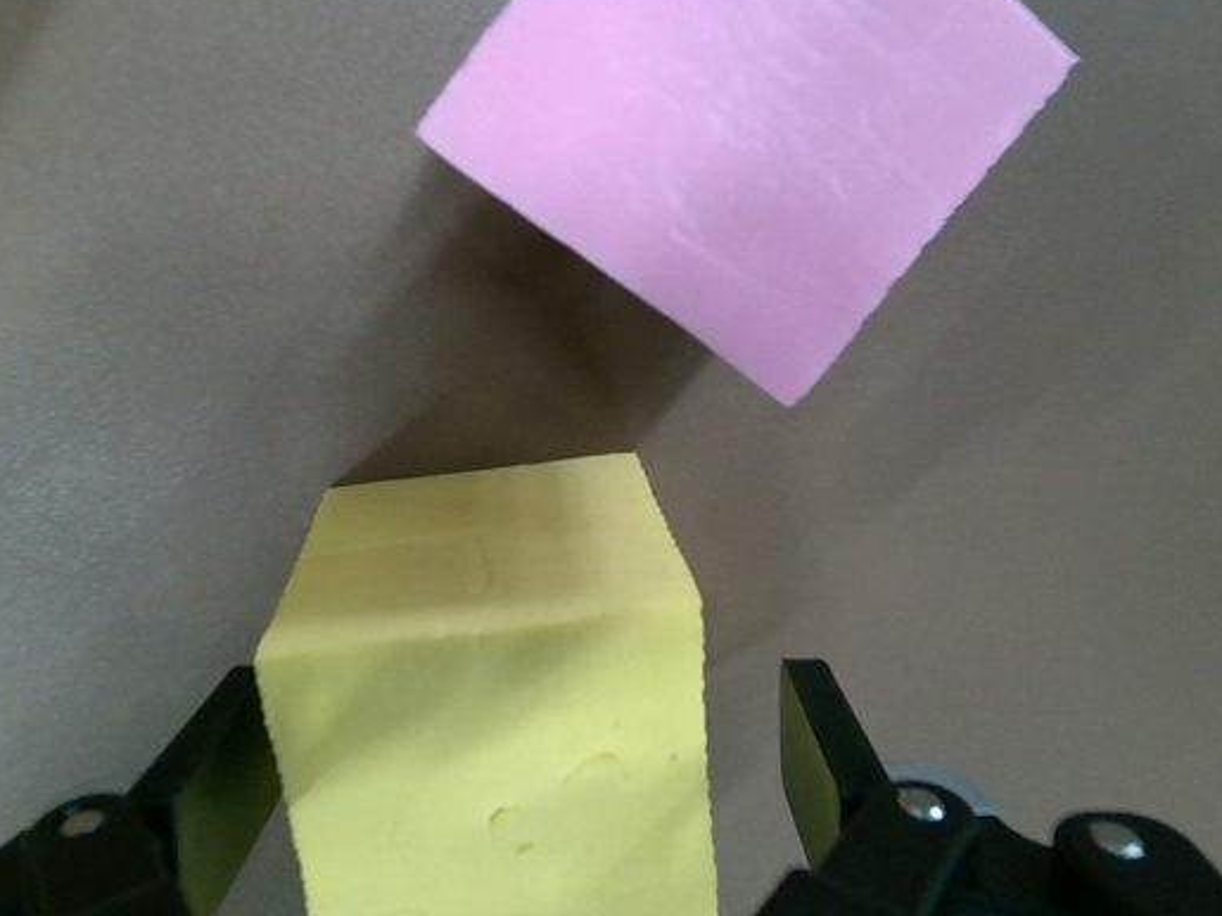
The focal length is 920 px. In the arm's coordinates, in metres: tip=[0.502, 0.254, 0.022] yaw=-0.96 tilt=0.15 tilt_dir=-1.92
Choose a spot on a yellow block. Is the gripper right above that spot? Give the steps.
Yellow block: pixel (480, 729)
Going straight down, the gripper lands at: (531, 684)
Error right in the image: about -0.008 m
Error up in the image: about 0.017 m, after correcting for the viewing angle (in raw pixels, the point is below the landing spot)
Image right, in the arm's axes = (cos(yaw), sin(yaw)) = (cos(-0.96), sin(-0.96)) = (0.574, -0.819)
Image up, in the arm's axes = (-sin(yaw), cos(yaw)) = (0.819, 0.574)
Move = error right * image right + error up * image up = -0.008 * (0.574, -0.819) + 0.017 * (0.819, 0.574) = (0.009, 0.016) m
Target = tip + move = (0.502, 0.254) + (0.009, 0.016) = (0.511, 0.270) m
Length of the move = sqrt(0.009^2 + 0.016^2) = 0.018 m
Lined up (within 0.02 m)? 0.018 < 0.02, so yes
